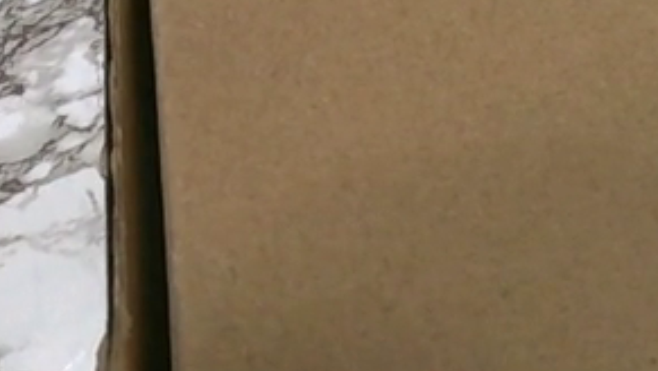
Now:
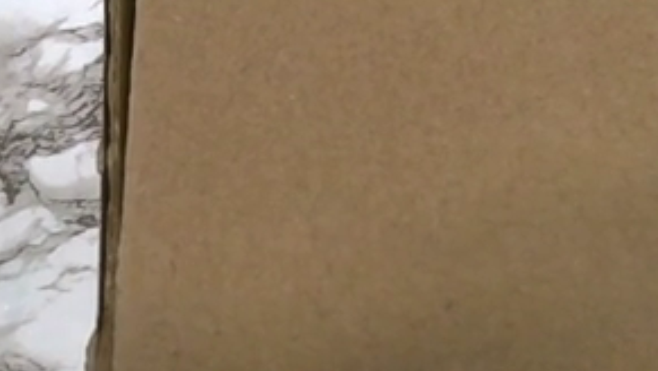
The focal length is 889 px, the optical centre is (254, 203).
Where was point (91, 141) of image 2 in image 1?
[2, 98]
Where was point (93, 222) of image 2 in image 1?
[20, 188]
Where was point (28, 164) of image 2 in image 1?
out of view
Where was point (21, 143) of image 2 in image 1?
out of view
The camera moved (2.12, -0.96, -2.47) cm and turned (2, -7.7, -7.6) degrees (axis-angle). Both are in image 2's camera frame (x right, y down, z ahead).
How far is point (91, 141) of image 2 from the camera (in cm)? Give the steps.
Match in image 1: (2, 98)
Lens distortion: small
Corrected for the turn = (2, 98) rotated by (-2, 7.7, 7.6) degrees = (141, 108)
Disparity in x = 141 - 91 = 50 px
Pixels from centre = 141 - 254 = -113 px
Depth = (focal length · move right - pixels from centre · move ahead) / disparity = (889 · 2.12 - (-113) · (-2.47)) / 50 = (1884.68 - 279.11) / 50 = 1605.57 / 50 = 32.1 cm
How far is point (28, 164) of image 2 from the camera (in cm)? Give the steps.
Match in image 1: out of view, so can't triangulate
Depth ≈ 32.9 cm
